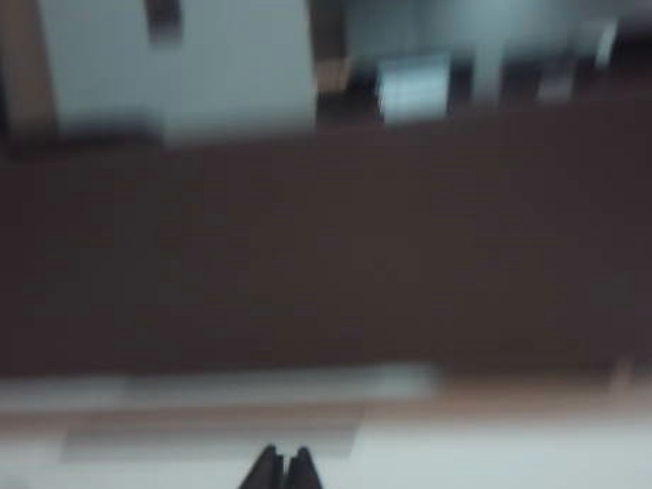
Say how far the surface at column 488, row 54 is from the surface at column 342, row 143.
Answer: Between the surface at column 488, row 54 and the surface at column 342, row 143, the distance is 11.9 ft.
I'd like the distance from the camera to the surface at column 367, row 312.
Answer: The photo places the surface at column 367, row 312 at a depth of 2.8 ft.
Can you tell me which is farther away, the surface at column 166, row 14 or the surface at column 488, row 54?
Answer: Between the surface at column 488, row 54 and the surface at column 166, row 14, the one that lies farther from the camera is the surface at column 488, row 54.
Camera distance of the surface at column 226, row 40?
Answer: The surface at column 226, row 40 is at a depth of 7.5 ft.
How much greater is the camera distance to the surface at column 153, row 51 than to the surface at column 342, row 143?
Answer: From the viewpoint, the surface at column 153, row 51 is farther than the surface at column 342, row 143 by approximately 4.6 ft.
